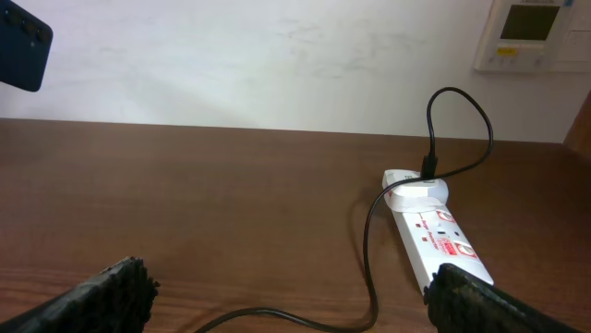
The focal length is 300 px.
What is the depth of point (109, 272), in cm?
7.9
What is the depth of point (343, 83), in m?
0.58
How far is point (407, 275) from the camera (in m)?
0.31
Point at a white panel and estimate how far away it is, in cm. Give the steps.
Position in the image: (530, 33)
Edge pixels: (482, 36), (563, 36)
Apparent size = 563 - 482 = 81 px
Physical size ≈ 14.2 cm
Distance = focal length × physical size / apparent size = 300 × 14.2 / 81 = 52.6 cm
